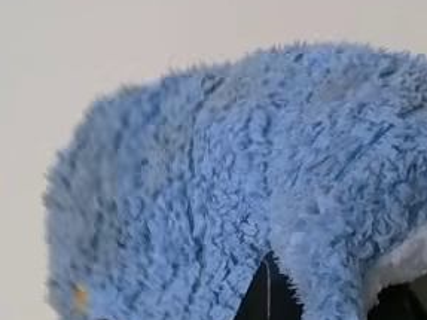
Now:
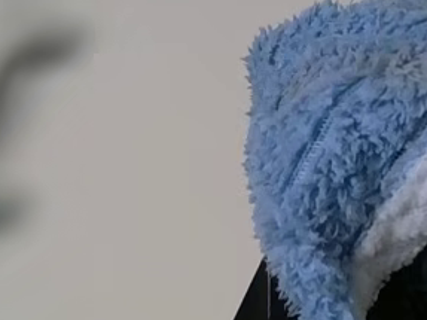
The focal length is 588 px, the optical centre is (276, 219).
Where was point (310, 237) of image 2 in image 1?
moved
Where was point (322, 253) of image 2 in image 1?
moved
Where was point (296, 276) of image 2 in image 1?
moved
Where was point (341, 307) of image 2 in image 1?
moved
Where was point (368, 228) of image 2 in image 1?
moved
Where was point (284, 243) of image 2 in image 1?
moved
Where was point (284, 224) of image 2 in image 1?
moved
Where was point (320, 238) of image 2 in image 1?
moved
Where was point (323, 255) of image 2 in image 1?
moved
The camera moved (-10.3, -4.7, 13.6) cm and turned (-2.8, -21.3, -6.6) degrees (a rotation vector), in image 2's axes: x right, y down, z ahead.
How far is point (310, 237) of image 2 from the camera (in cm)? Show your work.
Same point in image 1: it moved, so can't triangulate
Depth ≈ 8.9 cm
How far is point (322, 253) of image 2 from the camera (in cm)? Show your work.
Same point in image 1: it moved, so can't triangulate
Depth ≈ 8.9 cm
